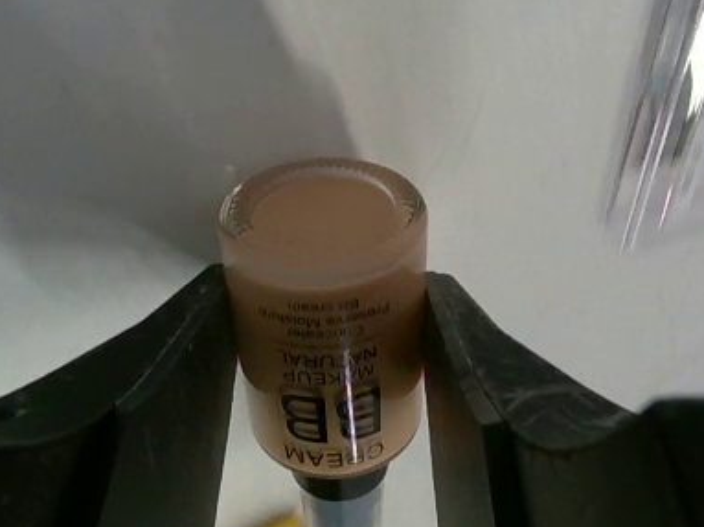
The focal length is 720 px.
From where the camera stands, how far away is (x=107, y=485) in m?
0.067

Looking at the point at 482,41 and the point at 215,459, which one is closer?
the point at 215,459

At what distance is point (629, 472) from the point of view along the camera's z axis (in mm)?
39

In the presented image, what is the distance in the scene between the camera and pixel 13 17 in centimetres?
10.9

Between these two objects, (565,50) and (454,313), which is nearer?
(454,313)

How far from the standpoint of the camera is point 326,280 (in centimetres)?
11.4

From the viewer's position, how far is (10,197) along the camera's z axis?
12.8 cm

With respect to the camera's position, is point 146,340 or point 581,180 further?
point 581,180

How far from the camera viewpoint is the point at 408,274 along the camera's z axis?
0.122 m

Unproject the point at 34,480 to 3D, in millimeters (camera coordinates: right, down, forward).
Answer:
(-22, 15, 52)

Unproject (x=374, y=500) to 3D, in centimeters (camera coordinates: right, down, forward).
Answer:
(0.5, 5.1, 16.0)

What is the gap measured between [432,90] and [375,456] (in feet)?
0.242

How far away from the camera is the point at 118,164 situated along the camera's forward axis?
0.132 meters

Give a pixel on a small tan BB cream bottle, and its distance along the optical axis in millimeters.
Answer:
[326,307], 117 millimeters

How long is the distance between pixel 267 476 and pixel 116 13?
0.143 metres

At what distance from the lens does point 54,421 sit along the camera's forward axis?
2.85 inches

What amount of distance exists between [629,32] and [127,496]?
0.141 meters

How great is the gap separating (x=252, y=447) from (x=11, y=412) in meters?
0.130
